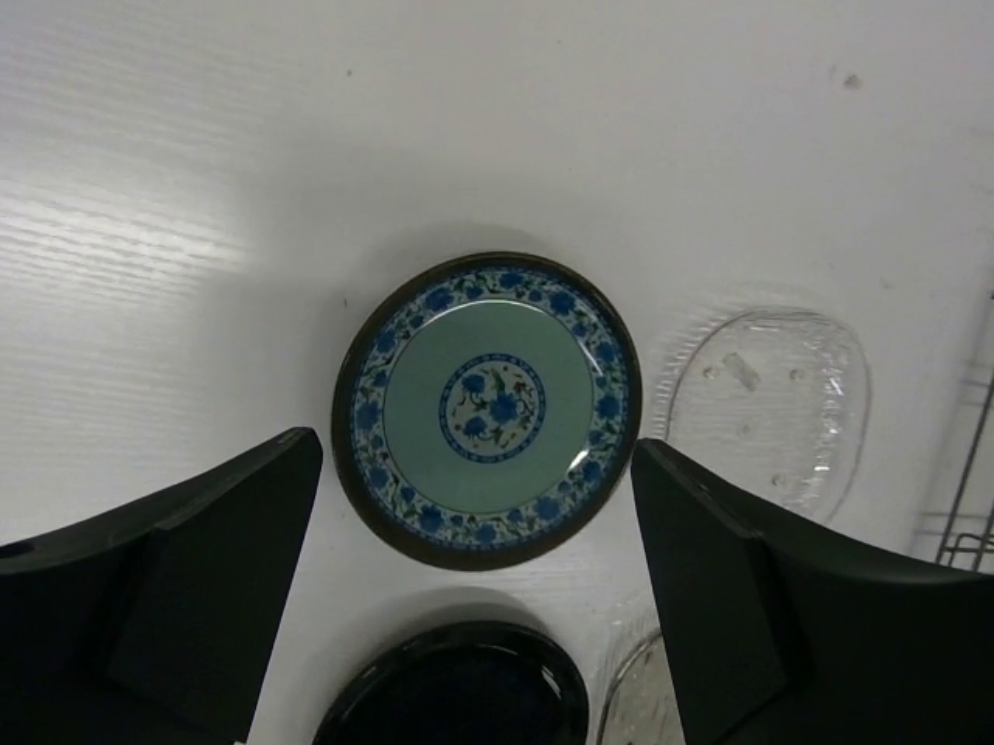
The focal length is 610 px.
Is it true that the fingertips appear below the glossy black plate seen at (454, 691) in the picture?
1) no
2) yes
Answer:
1)
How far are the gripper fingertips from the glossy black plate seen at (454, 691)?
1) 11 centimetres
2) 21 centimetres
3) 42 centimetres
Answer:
2)
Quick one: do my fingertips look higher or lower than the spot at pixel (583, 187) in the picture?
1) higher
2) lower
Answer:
2)
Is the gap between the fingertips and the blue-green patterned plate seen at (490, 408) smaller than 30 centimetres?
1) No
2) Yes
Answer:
2)
